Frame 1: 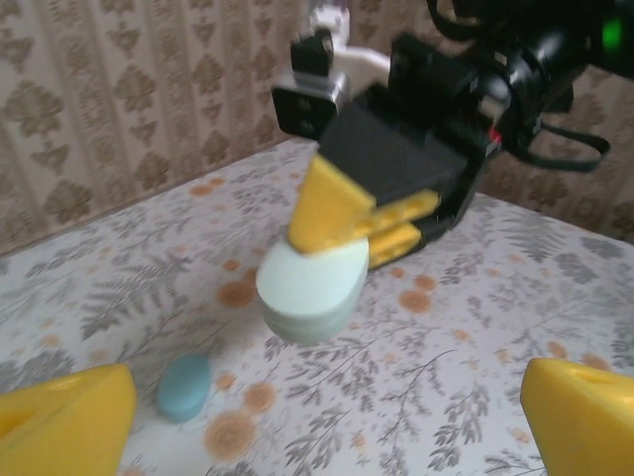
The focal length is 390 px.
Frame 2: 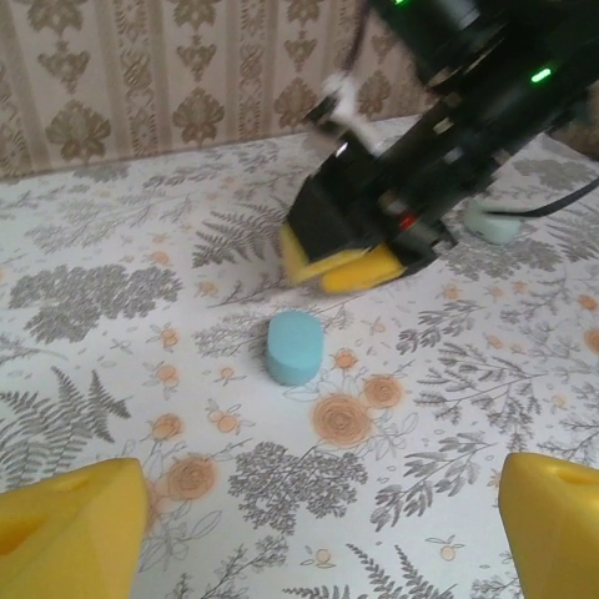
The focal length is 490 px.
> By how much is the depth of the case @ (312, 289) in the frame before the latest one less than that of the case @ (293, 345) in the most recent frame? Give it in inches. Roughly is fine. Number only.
8
